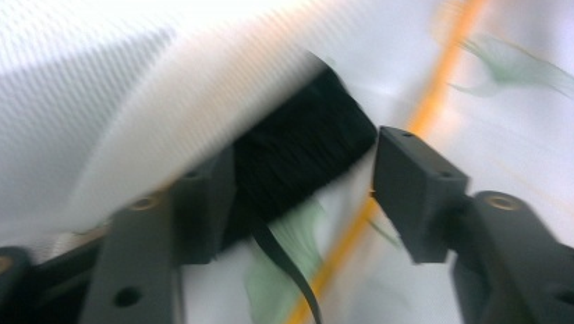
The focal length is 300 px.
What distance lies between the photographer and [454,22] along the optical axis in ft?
0.555

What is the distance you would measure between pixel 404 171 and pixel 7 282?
0.090m

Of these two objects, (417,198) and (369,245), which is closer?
(417,198)

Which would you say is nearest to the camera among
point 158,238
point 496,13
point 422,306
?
point 158,238

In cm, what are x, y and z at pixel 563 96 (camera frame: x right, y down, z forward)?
(13.0, -3.1, 14.1)

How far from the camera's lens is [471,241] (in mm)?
65

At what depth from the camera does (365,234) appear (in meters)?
0.126

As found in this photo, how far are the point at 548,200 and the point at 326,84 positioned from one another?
105 millimetres

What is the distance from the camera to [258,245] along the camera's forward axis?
12.6 centimetres

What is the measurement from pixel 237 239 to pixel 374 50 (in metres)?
0.124

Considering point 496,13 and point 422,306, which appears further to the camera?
point 496,13

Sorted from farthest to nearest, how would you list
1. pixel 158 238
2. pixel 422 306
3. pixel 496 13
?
pixel 496 13, pixel 422 306, pixel 158 238

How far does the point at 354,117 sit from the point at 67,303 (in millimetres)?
114

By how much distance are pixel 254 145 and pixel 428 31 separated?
0.401ft

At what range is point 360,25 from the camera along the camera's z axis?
177 mm

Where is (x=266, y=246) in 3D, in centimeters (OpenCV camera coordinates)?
(-0.8, 3.5, 12.6)

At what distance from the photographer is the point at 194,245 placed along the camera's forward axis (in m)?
0.081

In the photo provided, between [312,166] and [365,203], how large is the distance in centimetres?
2.7

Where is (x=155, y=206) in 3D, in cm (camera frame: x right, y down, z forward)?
(-3.1, 1.1, 7.1)

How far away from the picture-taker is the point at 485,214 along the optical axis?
66mm

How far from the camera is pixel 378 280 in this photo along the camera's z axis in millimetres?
118

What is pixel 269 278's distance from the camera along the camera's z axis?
0.121 meters
